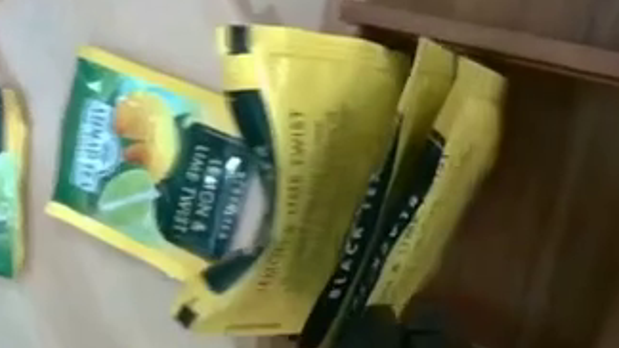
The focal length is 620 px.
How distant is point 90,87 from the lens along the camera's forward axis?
22.4 cm

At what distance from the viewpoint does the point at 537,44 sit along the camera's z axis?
0.118m

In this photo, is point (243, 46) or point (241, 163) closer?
point (243, 46)

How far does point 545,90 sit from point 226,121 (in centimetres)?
10.0

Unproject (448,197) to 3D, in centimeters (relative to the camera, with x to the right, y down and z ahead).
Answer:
(3.0, 0.5, 13.3)

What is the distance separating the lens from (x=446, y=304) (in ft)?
0.558

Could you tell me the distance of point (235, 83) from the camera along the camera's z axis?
121mm

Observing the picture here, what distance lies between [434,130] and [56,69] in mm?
167

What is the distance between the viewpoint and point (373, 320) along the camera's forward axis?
95 millimetres

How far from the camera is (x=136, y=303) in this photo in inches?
9.08

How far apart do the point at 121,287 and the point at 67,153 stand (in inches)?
2.05

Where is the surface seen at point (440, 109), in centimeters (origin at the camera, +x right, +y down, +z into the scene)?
(2.7, -1.3, 12.8)

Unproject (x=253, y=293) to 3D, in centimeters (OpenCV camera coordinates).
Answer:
(-1.1, 2.4, 12.7)

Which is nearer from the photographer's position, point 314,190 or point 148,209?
point 314,190

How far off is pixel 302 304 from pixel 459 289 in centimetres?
5.5

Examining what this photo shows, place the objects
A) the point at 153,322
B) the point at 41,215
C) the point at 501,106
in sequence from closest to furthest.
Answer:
the point at 501,106, the point at 153,322, the point at 41,215

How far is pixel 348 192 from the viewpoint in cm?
13.2

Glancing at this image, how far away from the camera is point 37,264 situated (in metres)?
0.253

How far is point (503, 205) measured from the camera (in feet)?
0.526

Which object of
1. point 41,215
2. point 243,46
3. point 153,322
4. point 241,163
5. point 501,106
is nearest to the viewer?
point 243,46

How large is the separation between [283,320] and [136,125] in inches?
4.34

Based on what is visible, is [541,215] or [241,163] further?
[241,163]

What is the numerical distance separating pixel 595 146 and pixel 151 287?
156 mm
